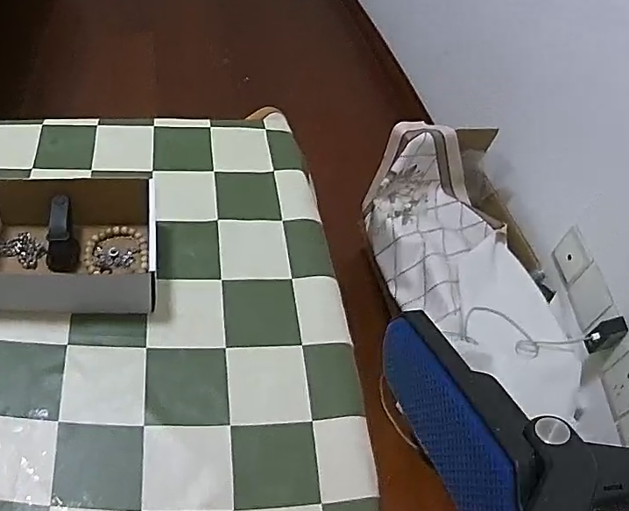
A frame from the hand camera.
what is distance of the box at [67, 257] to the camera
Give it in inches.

20

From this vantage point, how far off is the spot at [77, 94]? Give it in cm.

134

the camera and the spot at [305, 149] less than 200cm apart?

yes

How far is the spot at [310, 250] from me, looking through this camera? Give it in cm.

61

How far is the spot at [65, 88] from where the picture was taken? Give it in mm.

1339

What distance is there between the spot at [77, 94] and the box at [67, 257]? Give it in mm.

1031

